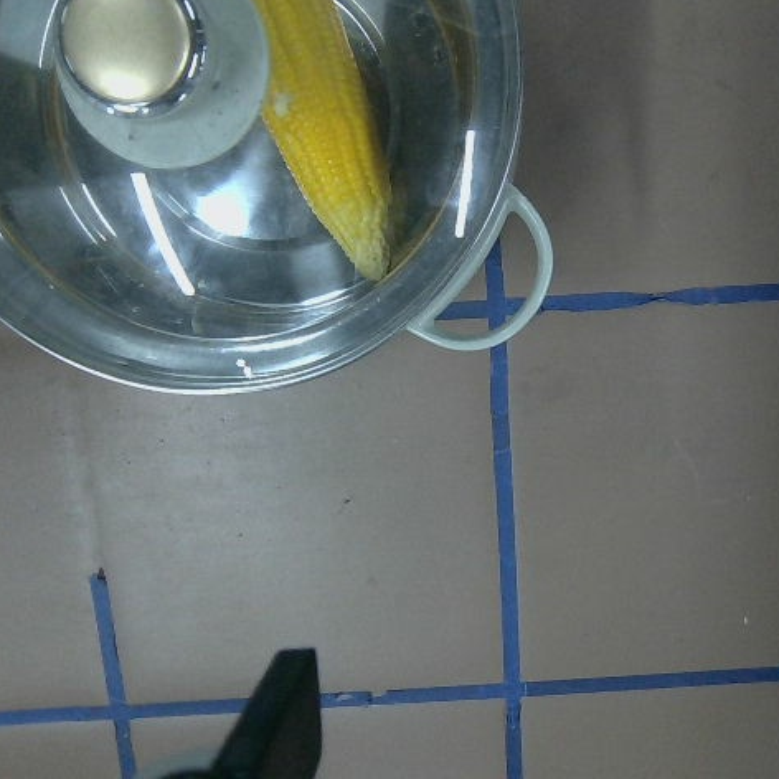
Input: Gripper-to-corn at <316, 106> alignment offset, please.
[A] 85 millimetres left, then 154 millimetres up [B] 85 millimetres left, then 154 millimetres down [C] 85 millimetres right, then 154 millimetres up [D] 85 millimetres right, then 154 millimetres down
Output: [A]
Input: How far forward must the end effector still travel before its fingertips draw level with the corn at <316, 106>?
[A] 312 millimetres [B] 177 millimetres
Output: [B]
